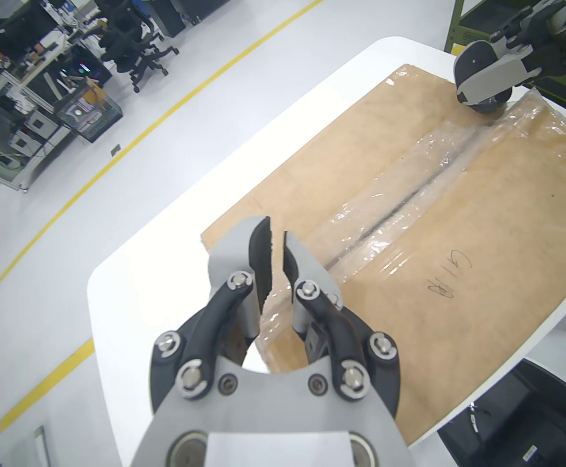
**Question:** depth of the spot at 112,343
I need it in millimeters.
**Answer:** 423 millimeters.

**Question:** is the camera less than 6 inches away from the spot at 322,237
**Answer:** No.

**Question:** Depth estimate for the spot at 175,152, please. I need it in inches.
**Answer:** 64.7 inches.

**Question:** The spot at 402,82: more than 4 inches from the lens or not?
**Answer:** Yes.

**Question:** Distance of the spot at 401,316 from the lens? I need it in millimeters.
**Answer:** 151 millimeters.

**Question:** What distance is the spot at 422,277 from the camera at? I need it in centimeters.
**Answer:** 15.5 centimeters.

